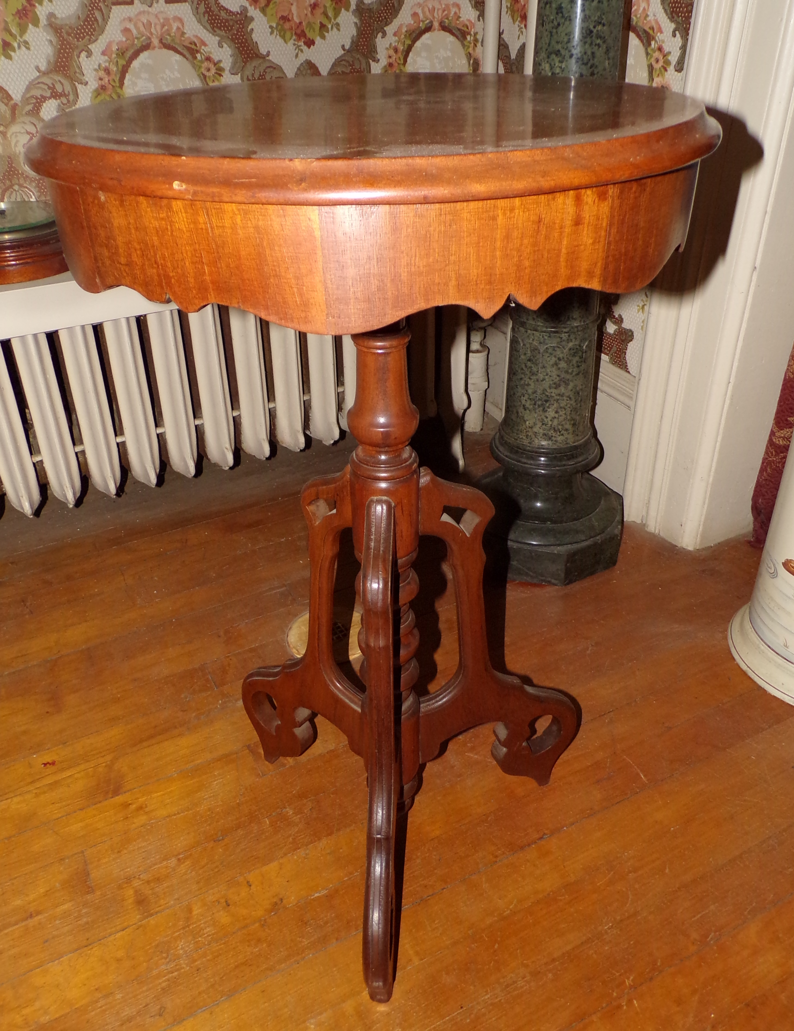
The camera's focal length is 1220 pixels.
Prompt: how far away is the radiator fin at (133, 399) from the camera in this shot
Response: 1.62m.

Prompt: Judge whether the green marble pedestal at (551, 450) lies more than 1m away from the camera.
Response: Yes.

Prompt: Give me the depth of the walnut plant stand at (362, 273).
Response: 0.83m.

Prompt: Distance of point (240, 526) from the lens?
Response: 1.72m.

